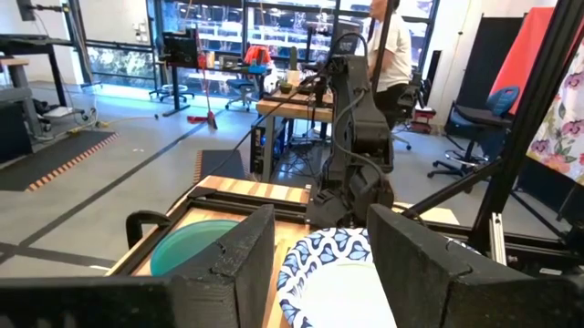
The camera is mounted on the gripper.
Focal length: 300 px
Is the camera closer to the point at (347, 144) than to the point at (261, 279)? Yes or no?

no

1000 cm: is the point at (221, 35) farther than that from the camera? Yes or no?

no

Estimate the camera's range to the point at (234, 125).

Close to 450 cm.

